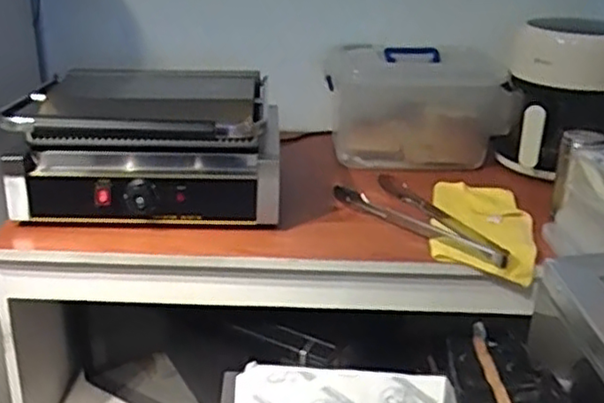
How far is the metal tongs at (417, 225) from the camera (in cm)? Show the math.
Endpoints: (332, 188), (507, 259)
Real span ≈ 30.6 cm
Span in the image = √((507 - 332)² + (259 - 188)²) = 189 px
Focal length ≈ 680 px
Distance from the camera = focal length × real span / span in the image = 680 × 30.6 / 189 = 110.1 cm
